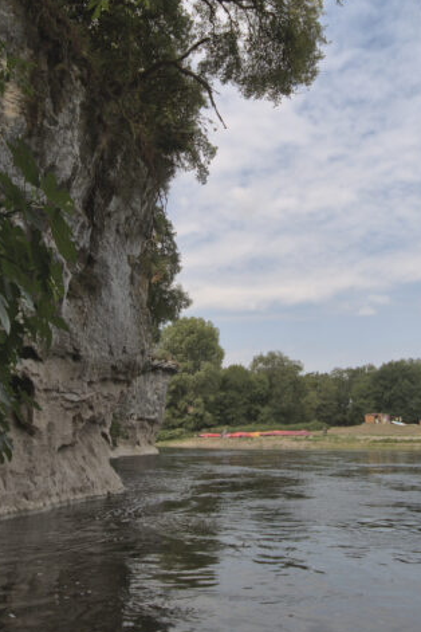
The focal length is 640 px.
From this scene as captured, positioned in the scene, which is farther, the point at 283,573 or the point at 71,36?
the point at 71,36

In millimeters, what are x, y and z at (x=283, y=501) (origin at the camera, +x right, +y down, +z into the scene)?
(2127, 5229, 19726)

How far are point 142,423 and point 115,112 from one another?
41311 mm

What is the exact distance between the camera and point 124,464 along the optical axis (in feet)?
125

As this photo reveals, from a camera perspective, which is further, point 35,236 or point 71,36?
point 71,36

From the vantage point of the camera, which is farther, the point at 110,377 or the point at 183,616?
the point at 110,377

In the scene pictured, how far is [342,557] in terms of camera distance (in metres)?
11.1

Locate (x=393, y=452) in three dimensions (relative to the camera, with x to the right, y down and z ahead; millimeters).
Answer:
(14657, 10585, 53592)

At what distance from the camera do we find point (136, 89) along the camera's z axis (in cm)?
1960

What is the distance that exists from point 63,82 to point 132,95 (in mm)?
4061

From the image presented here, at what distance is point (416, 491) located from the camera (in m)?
22.6

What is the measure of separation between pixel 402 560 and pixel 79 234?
11.3 meters

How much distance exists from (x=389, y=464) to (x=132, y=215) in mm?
24070

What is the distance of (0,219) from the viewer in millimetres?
2074

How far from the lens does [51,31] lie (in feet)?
50.0

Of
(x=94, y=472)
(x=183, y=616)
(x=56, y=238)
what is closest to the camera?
(x=56, y=238)

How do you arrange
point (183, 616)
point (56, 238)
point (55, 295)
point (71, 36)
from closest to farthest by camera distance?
point (56, 238), point (55, 295), point (183, 616), point (71, 36)

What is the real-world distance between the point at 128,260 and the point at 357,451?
4165 cm

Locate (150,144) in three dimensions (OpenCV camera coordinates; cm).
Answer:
(-205, -589, 2122)

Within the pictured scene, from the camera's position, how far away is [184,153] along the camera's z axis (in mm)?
24898

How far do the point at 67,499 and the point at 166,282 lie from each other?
52.6ft

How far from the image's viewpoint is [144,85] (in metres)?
20.3

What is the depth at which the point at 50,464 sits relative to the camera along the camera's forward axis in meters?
17.8
